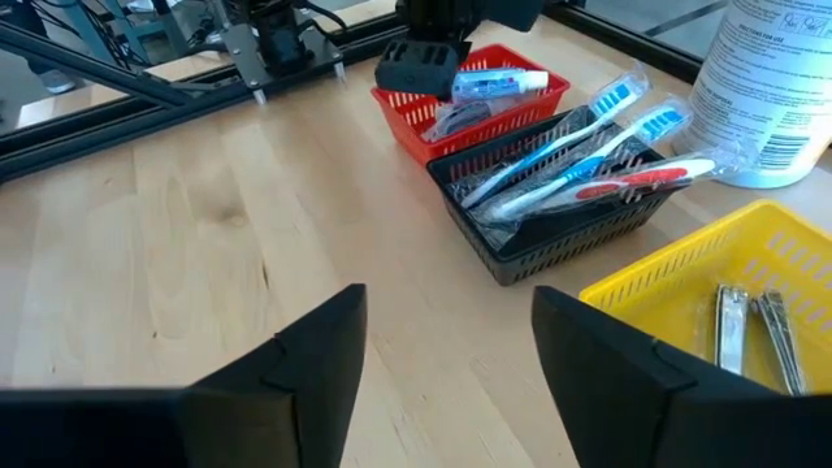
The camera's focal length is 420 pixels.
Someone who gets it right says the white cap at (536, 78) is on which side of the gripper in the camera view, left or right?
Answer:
Right.
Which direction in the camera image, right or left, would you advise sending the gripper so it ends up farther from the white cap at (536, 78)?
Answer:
Left.
